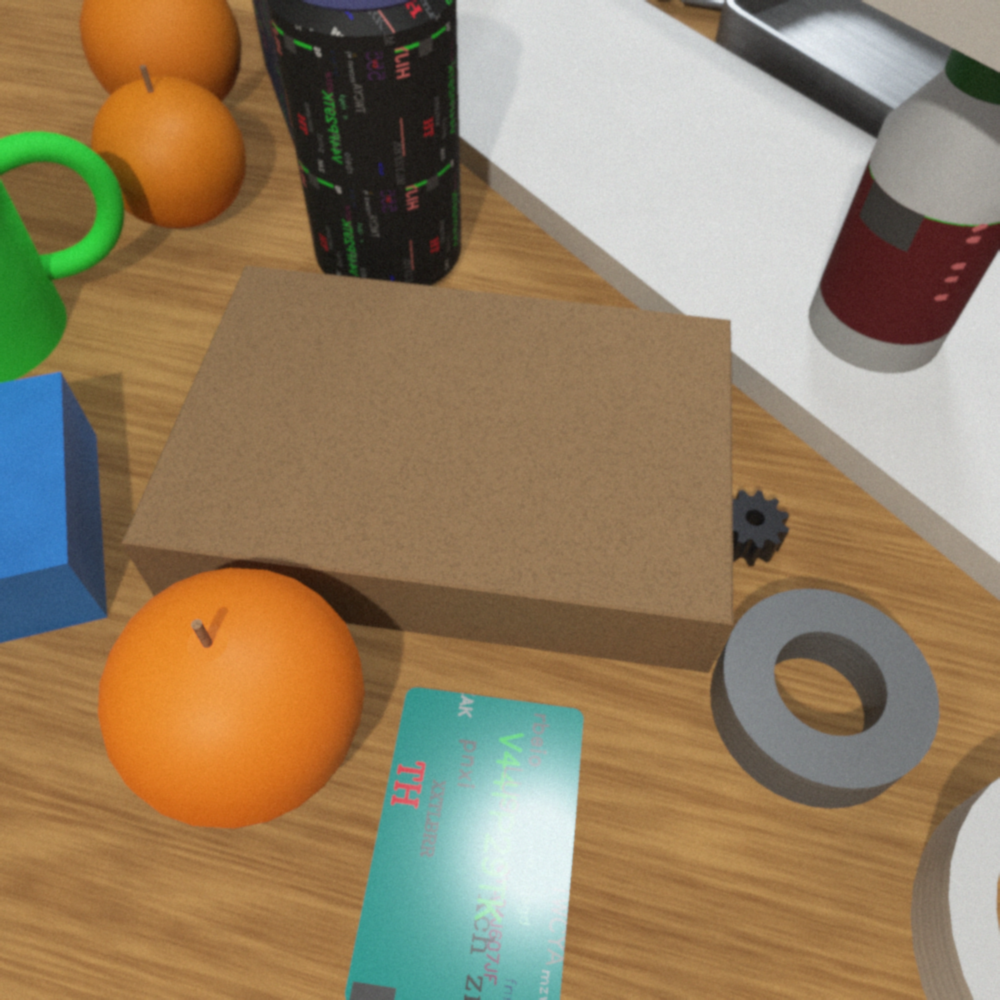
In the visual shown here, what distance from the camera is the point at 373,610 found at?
0.276 metres

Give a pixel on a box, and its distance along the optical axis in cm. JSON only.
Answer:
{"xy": [460, 465], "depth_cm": 28.1}

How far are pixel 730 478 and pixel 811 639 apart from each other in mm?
54

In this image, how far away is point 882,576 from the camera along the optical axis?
301mm

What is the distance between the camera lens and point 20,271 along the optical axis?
1.065 feet

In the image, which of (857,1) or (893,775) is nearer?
(893,775)

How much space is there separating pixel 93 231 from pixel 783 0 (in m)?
0.396

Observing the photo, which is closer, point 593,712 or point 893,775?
point 893,775

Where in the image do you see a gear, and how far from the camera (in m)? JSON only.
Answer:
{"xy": [757, 527], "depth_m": 0.297}

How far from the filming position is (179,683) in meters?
0.211

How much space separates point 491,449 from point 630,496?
46 mm

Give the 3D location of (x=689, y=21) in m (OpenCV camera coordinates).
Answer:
(0.105, -0.265, 0.501)

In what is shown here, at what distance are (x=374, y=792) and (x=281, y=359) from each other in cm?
14.4

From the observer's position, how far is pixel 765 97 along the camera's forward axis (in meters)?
0.435

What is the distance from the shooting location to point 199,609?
222 millimetres

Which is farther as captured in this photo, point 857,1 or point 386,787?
point 857,1

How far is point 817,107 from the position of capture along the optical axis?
16.98 inches

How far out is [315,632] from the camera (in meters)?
0.227

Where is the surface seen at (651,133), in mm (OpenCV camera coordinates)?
(70, -169, 417)
